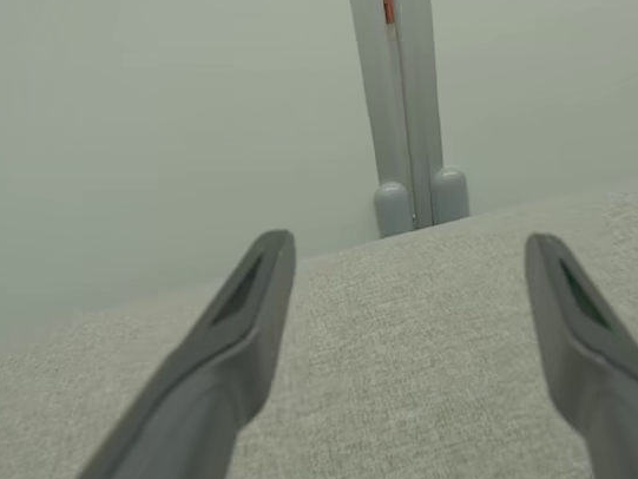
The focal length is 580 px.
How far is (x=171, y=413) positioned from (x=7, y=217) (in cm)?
58.9

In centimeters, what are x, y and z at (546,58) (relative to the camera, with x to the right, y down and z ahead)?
(24.4, -19.4, 58.6)

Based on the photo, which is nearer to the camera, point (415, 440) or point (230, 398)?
point (230, 398)

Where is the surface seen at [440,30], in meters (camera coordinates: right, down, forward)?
(0.123, -0.209, 0.558)

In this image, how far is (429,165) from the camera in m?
0.634

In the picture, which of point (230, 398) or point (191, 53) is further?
point (191, 53)

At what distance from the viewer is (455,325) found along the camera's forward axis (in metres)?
0.225

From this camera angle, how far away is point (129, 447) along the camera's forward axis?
68mm

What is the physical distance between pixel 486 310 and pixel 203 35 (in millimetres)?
409

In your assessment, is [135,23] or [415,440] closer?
[415,440]

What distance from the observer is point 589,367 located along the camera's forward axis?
7.3cm

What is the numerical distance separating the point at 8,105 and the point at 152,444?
55.3cm

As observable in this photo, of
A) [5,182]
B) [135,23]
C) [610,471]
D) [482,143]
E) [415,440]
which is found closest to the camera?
[610,471]

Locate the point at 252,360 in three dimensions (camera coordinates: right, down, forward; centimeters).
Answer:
(-0.9, 1.7, 8.4)

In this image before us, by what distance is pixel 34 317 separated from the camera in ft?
2.112

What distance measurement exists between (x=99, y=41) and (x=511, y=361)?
0.467 metres

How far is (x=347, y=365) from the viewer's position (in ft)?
0.717

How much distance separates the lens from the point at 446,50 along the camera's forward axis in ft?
1.864

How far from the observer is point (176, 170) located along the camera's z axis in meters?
0.589

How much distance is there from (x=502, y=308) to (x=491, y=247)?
5.5 cm

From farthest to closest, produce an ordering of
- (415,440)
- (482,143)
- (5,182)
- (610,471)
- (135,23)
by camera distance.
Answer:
(482,143), (5,182), (135,23), (415,440), (610,471)

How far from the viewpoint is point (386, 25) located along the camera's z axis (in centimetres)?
55.6

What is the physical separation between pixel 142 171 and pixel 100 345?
0.339 metres
